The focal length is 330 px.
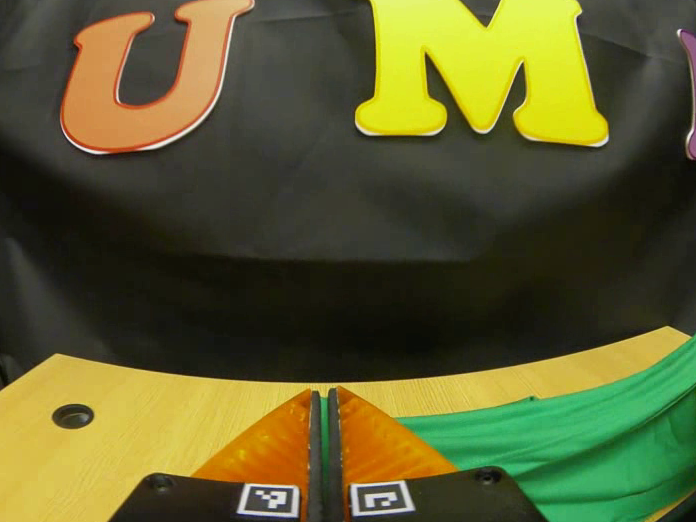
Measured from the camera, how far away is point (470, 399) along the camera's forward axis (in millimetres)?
335

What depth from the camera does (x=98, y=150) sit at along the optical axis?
0.936 feet

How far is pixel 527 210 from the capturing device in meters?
0.343

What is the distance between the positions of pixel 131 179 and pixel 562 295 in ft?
1.962

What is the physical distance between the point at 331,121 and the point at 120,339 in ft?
1.472

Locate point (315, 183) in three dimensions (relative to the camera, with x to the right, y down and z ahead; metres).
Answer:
(-0.033, -0.091, 0.323)

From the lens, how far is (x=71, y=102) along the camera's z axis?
263 mm

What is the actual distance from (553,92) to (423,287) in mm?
343

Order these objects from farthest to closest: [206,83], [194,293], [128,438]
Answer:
[194,293], [206,83], [128,438]

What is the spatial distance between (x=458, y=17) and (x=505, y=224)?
12.09 inches

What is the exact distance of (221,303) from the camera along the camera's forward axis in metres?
0.366

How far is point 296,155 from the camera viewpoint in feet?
1.030

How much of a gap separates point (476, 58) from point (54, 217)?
2.031ft

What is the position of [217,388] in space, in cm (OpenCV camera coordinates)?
(-15.8, 18.4, 34.7)

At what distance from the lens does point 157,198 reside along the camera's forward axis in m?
0.312

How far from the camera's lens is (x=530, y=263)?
0.369 m

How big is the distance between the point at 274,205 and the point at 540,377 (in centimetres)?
42.7

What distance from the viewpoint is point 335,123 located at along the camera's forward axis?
308mm

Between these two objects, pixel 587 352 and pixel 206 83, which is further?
pixel 587 352

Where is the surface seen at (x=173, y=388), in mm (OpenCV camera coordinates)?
(-215, 188, 332)

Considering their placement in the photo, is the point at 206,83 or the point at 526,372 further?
the point at 526,372

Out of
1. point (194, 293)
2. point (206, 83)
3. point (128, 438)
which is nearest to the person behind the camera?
point (128, 438)
